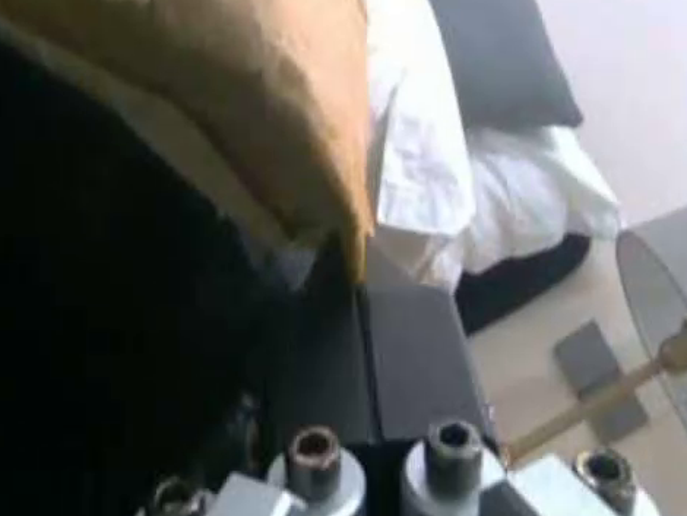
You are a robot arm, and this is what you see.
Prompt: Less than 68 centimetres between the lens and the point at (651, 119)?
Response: Nope

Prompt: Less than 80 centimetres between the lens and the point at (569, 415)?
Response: Nope

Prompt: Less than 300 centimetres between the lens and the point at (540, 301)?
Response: Yep

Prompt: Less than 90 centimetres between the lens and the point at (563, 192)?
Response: Nope

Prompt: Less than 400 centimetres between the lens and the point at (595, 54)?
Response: Yep

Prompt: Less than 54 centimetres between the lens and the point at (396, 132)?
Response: Nope

